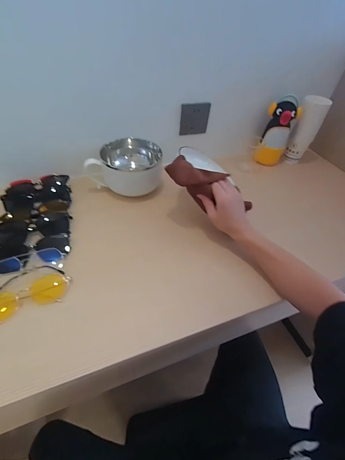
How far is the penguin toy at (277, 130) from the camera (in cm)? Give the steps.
Edge pixels: (292, 95), (260, 164)
True span ≈ 23.1 cm
Span in pixels = √((292 − 260)² + (164 − 95)²) = 76 px
Focal length ≈ 230 px
Distance = focal length × true span ÷ span in pixels = 230 × 23.1 ÷ 76 = 69.9 cm
